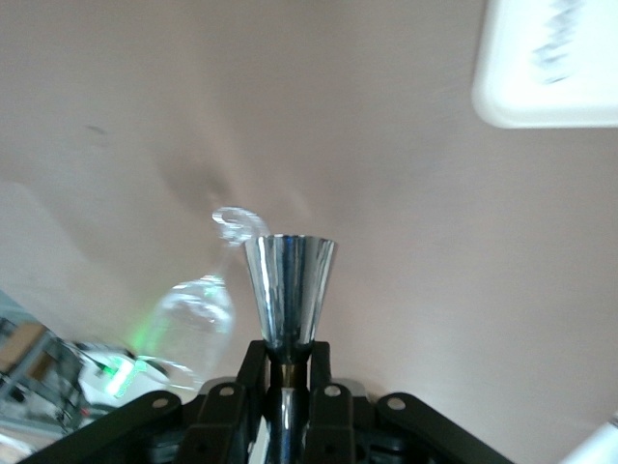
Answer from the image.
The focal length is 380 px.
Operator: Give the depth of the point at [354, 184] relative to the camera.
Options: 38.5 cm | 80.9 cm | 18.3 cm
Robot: 38.5 cm
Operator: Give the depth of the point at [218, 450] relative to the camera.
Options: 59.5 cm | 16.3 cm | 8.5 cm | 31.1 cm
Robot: 8.5 cm
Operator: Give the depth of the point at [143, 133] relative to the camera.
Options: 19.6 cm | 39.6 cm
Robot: 39.6 cm
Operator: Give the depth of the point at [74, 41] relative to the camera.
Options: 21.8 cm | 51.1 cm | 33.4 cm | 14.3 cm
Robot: 33.4 cm
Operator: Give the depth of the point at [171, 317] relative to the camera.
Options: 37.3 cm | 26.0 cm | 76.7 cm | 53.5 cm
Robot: 37.3 cm
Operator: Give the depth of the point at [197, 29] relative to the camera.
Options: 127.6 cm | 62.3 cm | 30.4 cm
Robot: 30.4 cm
